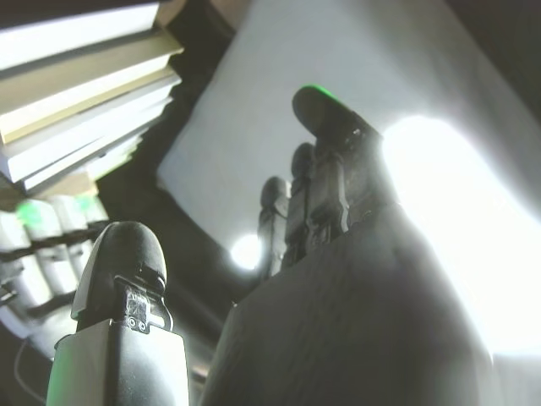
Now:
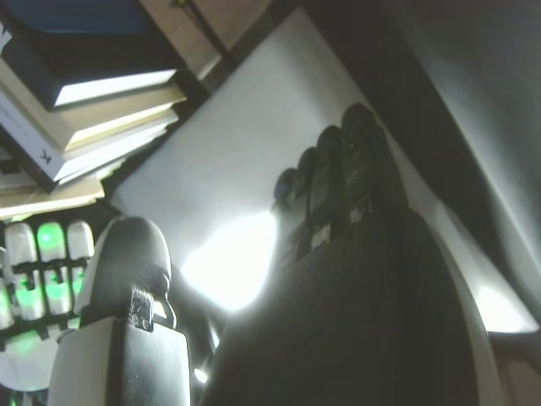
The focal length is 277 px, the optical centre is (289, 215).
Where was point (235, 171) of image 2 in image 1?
[272, 142]
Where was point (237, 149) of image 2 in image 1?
[271, 113]
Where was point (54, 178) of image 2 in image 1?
[12, 179]
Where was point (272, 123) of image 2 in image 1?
[314, 70]
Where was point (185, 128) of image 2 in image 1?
[209, 91]
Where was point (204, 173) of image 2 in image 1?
[239, 148]
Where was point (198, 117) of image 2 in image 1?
[221, 75]
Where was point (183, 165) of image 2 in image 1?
[214, 139]
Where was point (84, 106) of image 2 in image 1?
[17, 76]
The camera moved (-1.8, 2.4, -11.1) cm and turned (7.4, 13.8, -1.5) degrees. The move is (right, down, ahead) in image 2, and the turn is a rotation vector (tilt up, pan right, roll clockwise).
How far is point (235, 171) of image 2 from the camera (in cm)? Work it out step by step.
Match in image 1: (272, 142)
Lens distortion: small
With the camera's turn undone = (272, 142) rotated by (-7.4, -13.8, 1.5) degrees = (205, 176)
Disparity in x = 205 - 235 = -30 px
Pixels from centre = 205 - 289 = -84 px
Depth = (focal length * move right - pixels from centre * move ahead) / disparity = (277 * (-1.8) - (-84) * (-11.1)) / (-30) = (-498.6 - 932.4) / (-30) = -1431 / (-30) = 47.7 cm
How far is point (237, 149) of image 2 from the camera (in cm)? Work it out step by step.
Match in image 1: (271, 113)
Lens distortion: small
With the camera's turn undone = (271, 113) rotated by (-7.4, -13.8, 1.5) degrees = (206, 147)
Disparity in x = 206 - 237 = -31 px
Pixels from centre = 206 - 289 = -83 px
Depth = (focal length * move right - pixels from centre * move ahead) / disparity = (277 * (-1.8) - (-83) * (-11.1)) / (-31) = (-498.6 - 921.3) / (-31) = -1419.9 / (-31) = 45.8 cm
